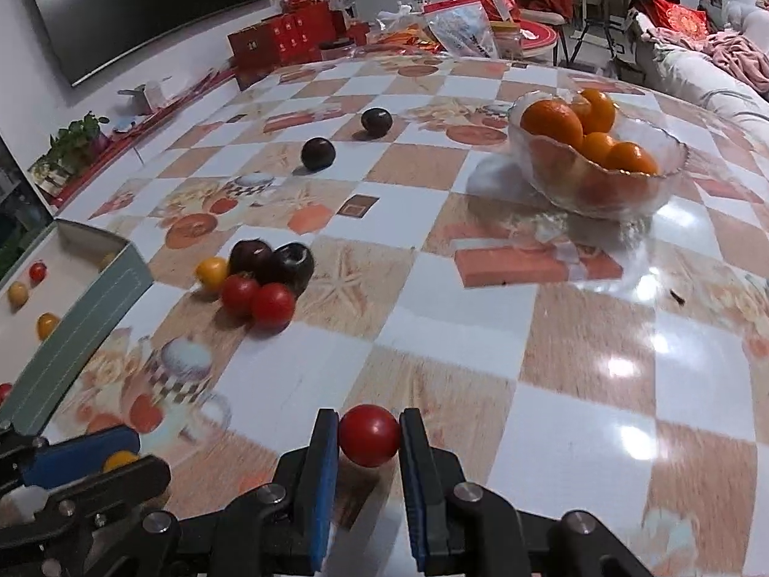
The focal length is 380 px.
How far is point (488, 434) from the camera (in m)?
0.138
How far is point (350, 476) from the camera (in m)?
0.138
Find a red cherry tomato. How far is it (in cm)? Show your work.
Position in the image: (370, 435)
Edge pixels: (369, 404), (369, 467)
Size in the image = 467 - 404 = 63 px
Physical size ≈ 2.0 cm
Depth = focal length × physical size / size in the image = 380 × 2.0 / 63 = 12.1 cm
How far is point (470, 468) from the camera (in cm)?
13.1
